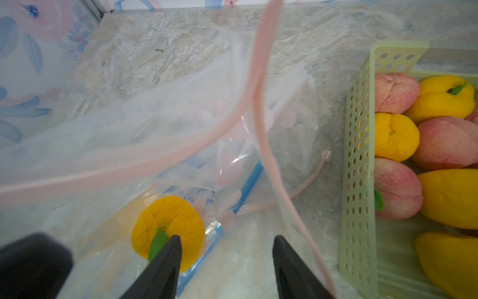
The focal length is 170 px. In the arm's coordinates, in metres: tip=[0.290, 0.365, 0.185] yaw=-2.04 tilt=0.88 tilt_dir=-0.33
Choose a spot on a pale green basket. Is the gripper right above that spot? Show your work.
Pale green basket: at (374, 260)
Going straight down, the gripper lands at: (248, 234)
Offset right in the picture ~ 0.121 m
Offset up in the picture ~ -0.016 m
Picture right, in the arm's axes = (cos(yaw), sin(yaw)) = (cos(-2.04), sin(-2.04)) = (-0.452, -0.892)
Picture up, in the arm's axes = (-sin(yaw), cos(yaw)) = (0.892, -0.452)
Move = offset right * picture right + offset up * picture up = 0.121 * (-0.452, -0.892) + (-0.016) * (0.892, -0.452) = (-0.069, -0.101) m
Goal = tip + move = (0.290, 0.365) + (-0.069, -0.101) = (0.221, 0.264) m
Length of the move = sqrt((-0.069)**2 + (-0.101)**2) = 0.122 m
Lined up (within 0.02 m)? 0.122 >= 0.02, so no
